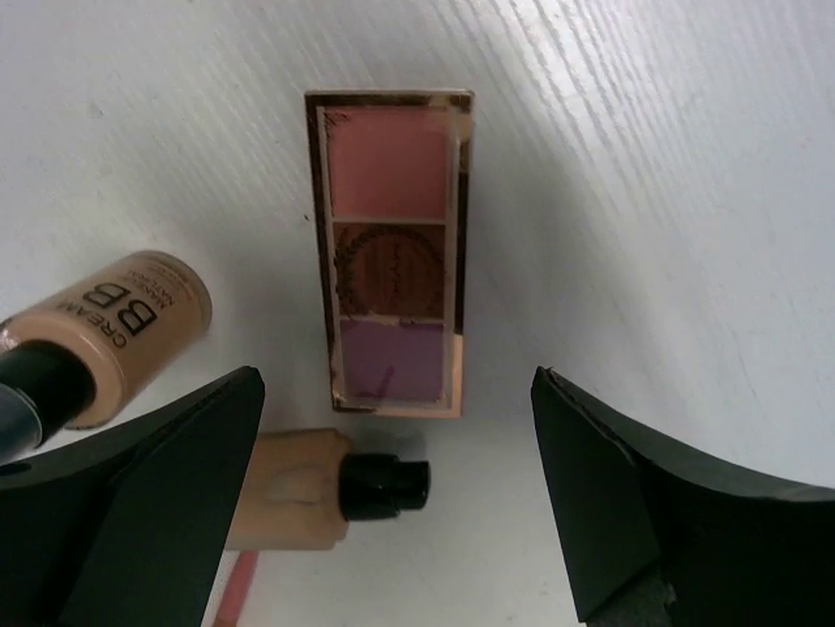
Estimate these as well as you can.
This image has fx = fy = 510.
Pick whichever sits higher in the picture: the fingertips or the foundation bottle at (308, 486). The fingertips are higher in the picture.
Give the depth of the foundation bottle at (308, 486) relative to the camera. About 6.8 inches from the camera.
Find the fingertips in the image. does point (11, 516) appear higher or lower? In the image, point (11, 516) appears lower than the fingertips.
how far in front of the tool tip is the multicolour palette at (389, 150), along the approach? It's 1.8 inches.
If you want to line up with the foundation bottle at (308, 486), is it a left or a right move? Pretty sure it's left.
